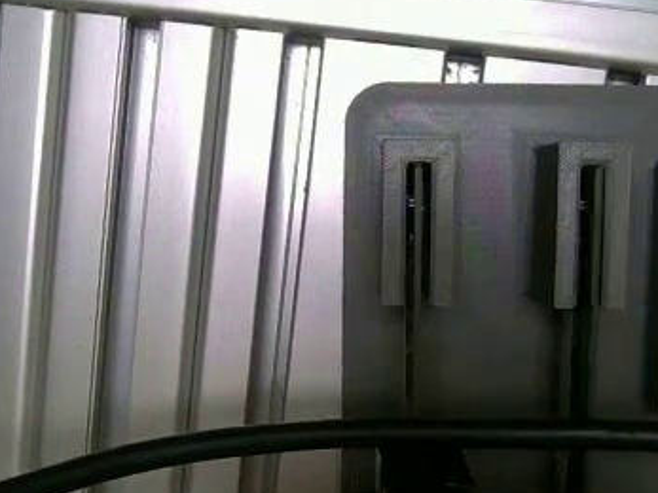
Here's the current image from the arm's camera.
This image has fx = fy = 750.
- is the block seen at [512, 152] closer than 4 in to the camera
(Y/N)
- N.
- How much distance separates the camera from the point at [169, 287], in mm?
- Around 192 mm.
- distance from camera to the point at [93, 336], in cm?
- Around 19.4 cm.
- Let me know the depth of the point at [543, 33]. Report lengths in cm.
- Around 18.1 cm.
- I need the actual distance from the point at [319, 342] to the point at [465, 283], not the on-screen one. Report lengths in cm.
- Around 4.0 cm.
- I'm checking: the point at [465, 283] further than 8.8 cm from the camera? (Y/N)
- Y.
